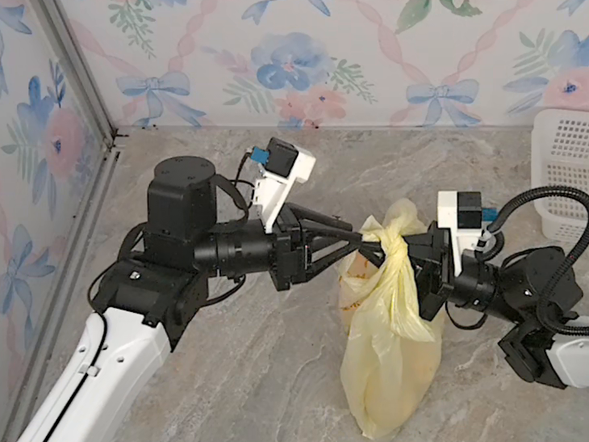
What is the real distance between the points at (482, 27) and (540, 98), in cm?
22.1
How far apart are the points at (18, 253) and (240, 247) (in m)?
0.56
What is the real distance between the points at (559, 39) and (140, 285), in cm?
88.5
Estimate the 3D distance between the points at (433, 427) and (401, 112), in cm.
63.2
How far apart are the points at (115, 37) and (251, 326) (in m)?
0.58
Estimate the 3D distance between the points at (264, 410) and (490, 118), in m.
0.74
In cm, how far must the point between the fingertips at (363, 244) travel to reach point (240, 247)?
14.3
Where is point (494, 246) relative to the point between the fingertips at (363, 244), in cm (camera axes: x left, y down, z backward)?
-14.9, 0.2, -0.3
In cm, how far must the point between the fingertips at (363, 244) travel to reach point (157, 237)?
22.6
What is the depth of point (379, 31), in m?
1.10
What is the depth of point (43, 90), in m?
1.06
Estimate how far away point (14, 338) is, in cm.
95.7
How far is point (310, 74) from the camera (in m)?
1.17
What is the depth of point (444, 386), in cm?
90.4
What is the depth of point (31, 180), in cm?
100.7
